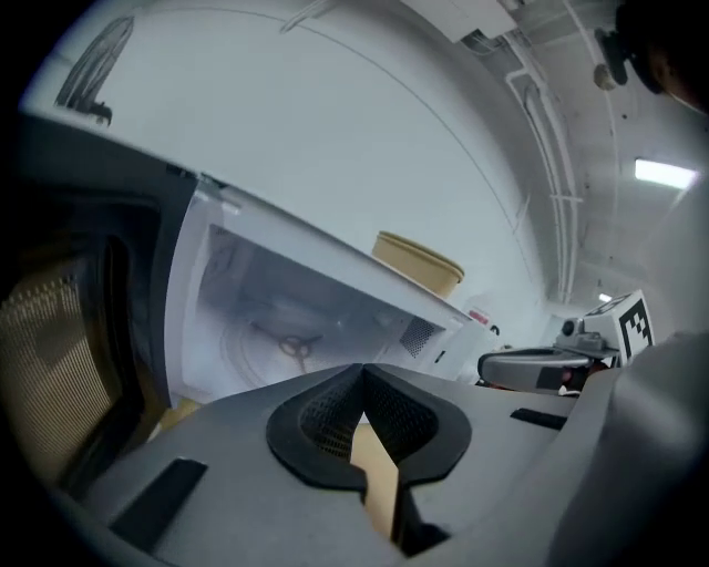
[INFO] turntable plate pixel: (277, 346)
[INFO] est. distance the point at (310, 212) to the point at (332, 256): 73.5 cm
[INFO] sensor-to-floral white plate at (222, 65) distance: not found
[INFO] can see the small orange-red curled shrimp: NO
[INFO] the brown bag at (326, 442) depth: not in the image
